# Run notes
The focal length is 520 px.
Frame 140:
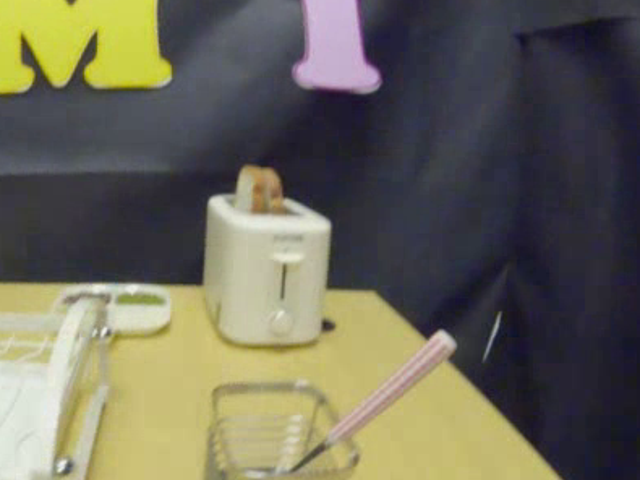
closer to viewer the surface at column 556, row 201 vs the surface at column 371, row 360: surface at column 371, row 360
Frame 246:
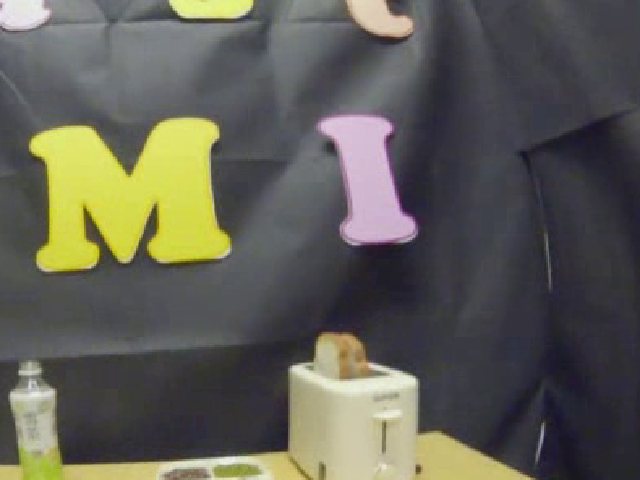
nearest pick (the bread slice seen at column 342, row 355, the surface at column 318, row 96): bread slice seen at column 342, row 355
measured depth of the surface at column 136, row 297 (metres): 0.896
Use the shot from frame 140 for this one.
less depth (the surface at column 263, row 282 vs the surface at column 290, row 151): surface at column 263, row 282
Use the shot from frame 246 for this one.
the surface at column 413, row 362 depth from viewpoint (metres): 1.048
